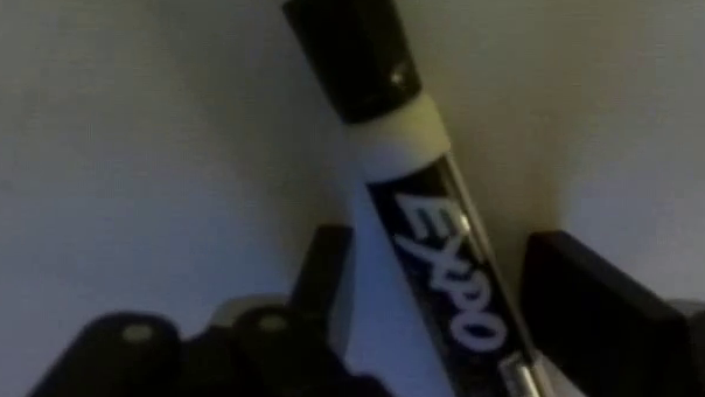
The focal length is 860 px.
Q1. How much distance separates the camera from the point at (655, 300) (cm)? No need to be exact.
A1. About 14 cm from the camera.

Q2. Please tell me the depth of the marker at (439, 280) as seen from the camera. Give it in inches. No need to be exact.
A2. That's 6 in.

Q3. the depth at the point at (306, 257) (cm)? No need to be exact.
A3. Maybe 16 cm.

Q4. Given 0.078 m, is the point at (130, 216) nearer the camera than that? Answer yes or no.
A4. no

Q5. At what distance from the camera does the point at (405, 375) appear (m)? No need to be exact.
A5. Roughly 0.18 m.

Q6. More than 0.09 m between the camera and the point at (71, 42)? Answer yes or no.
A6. yes

